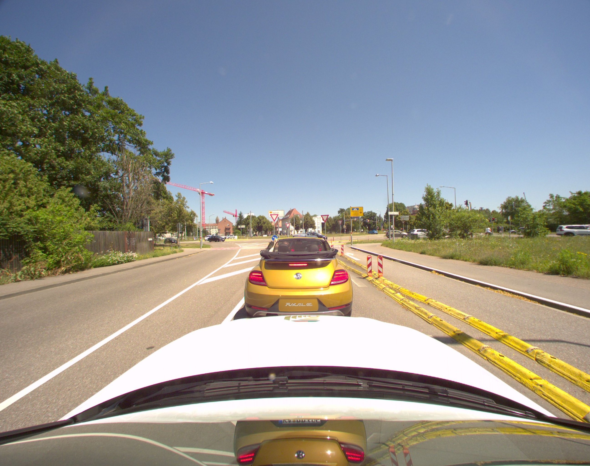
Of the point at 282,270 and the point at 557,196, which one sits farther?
the point at 557,196

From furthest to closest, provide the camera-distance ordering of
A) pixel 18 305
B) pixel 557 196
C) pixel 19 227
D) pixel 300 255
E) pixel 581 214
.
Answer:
1. pixel 557 196
2. pixel 581 214
3. pixel 19 227
4. pixel 18 305
5. pixel 300 255

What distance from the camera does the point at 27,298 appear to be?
630 cm

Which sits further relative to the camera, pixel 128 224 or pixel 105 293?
pixel 128 224

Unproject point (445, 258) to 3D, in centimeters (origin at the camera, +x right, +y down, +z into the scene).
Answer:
(716, 128, 1079)

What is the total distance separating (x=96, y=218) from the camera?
13.7 meters

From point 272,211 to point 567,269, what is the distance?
22.4 metres

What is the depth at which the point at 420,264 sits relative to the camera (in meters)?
9.46

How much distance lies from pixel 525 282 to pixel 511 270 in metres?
1.74

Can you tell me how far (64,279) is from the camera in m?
8.73

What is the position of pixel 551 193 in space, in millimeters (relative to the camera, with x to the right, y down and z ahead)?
(53949, -8024, 47196)

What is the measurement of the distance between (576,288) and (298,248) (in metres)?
6.38

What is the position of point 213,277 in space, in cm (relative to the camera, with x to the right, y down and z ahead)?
(-310, 165, 796)

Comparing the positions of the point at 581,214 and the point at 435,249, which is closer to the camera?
the point at 435,249

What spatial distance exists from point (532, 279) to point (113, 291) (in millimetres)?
11921

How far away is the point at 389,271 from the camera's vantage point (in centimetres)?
854

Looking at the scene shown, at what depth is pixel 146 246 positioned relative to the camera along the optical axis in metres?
17.6

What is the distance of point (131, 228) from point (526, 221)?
3663cm

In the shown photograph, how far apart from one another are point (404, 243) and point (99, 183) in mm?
24300

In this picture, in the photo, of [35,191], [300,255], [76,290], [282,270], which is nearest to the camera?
[282,270]

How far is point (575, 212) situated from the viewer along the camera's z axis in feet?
140

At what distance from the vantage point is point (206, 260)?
1438 cm

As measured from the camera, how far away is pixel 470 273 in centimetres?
712
